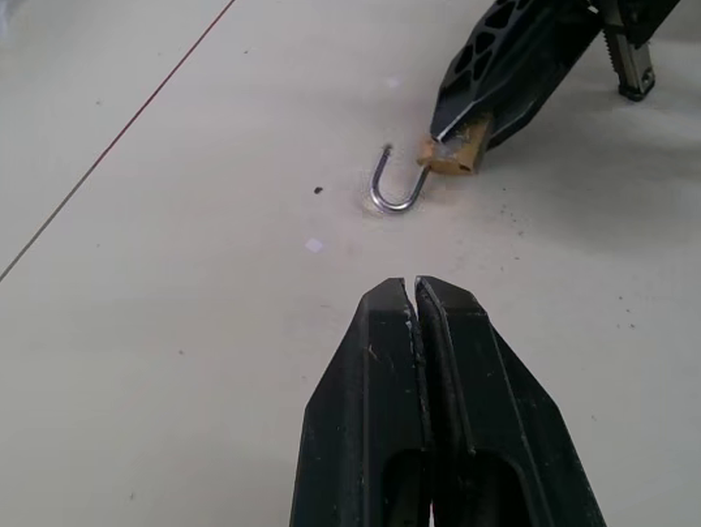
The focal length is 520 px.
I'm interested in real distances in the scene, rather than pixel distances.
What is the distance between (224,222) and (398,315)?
0.413 feet

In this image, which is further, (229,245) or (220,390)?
(229,245)

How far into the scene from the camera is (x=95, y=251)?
0.19 meters

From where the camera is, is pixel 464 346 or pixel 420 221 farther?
pixel 420 221

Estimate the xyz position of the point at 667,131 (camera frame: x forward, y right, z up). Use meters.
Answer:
(0.197, 0.125, 0.052)

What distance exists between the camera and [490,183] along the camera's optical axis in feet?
0.62

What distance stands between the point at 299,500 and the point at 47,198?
189 mm

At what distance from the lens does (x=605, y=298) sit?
0.16 meters

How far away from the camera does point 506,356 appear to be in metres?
0.07

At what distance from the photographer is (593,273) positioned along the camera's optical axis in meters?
0.17

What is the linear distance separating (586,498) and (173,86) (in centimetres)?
23.5

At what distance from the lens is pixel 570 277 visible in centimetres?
16.6

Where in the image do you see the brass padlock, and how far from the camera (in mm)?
[455, 149], 184 mm

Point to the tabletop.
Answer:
(141,333)

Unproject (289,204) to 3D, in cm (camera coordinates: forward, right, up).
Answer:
(19.2, -2.2, 2.2)

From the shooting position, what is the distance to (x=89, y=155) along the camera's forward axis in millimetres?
213

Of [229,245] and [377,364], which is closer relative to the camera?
[377,364]

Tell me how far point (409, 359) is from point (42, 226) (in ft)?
0.58

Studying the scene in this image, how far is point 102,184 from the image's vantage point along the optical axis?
0.669ft
